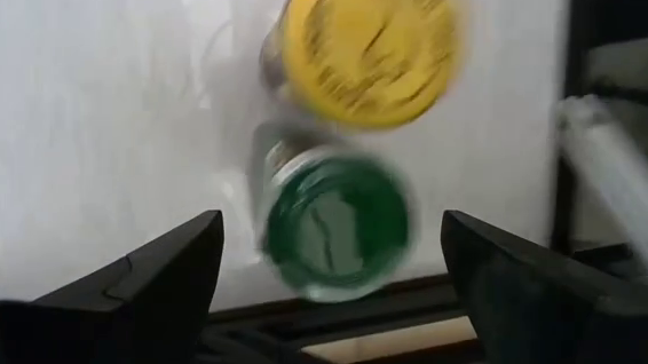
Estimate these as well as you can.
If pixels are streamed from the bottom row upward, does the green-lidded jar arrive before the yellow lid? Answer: yes
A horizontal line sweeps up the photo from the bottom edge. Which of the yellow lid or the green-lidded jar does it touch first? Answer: the green-lidded jar
